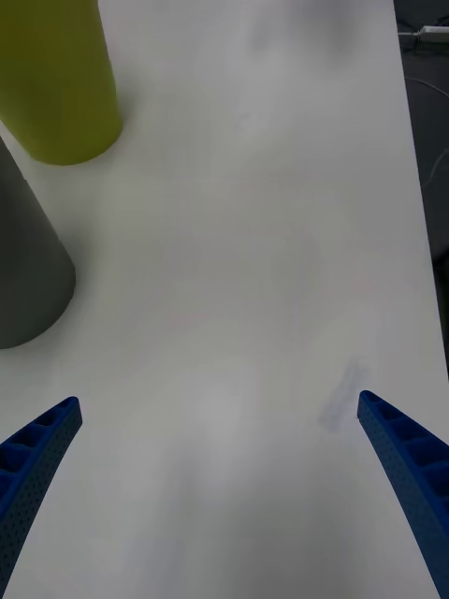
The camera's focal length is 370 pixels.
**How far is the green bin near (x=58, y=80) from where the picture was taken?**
It's about 41.8 centimeters away.

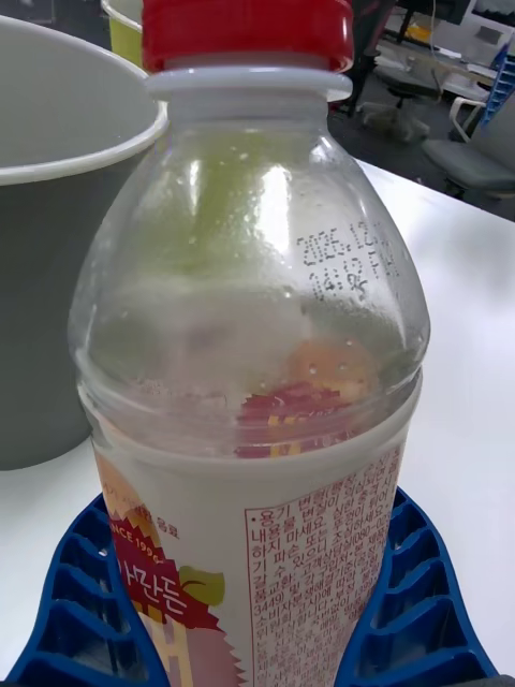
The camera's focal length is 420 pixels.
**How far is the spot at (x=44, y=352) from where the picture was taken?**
It's about 22.4 centimeters away.

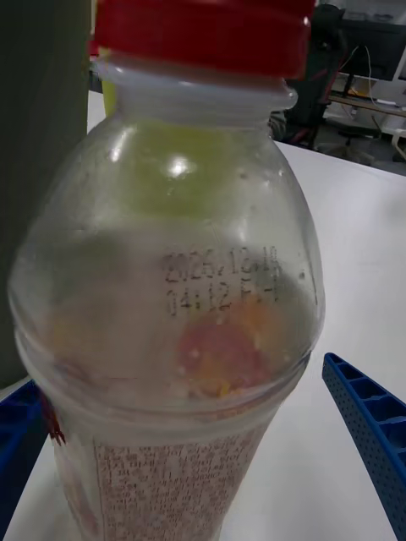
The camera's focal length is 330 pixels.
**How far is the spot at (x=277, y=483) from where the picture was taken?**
It's about 18.2 centimeters away.

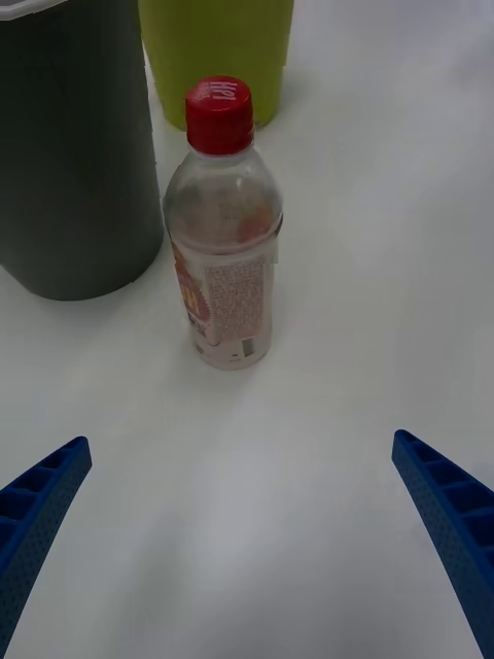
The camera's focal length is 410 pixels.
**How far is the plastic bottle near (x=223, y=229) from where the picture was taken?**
It's about 20.8 centimeters away.

